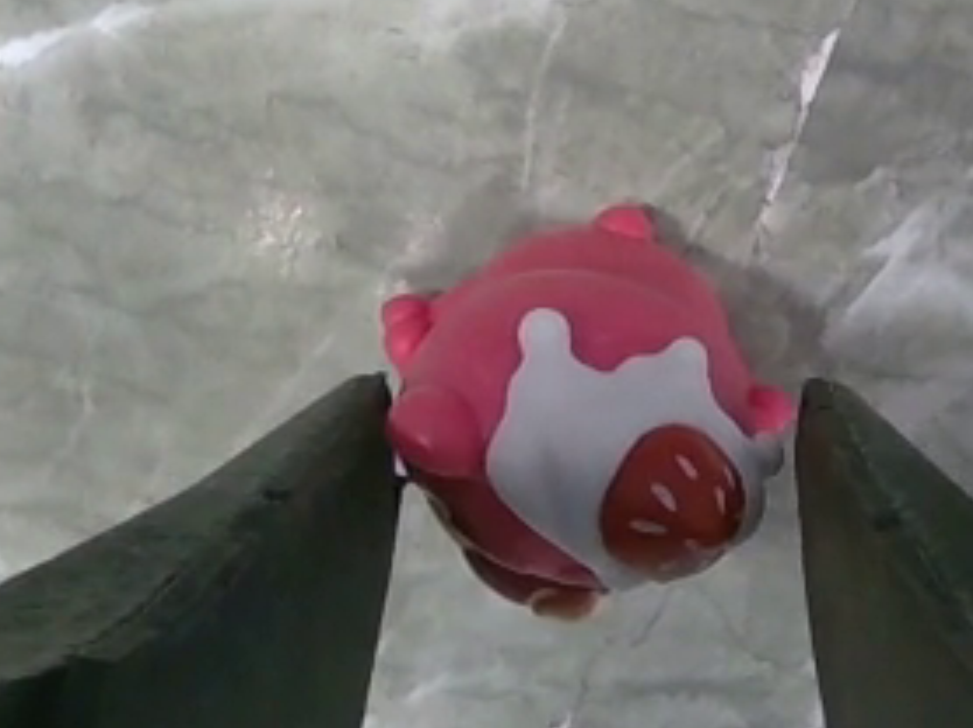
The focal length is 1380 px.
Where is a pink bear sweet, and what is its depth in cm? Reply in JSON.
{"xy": [589, 428], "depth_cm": 14.3}
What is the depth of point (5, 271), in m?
0.182
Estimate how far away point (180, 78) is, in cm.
17.4
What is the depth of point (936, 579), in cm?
9.0
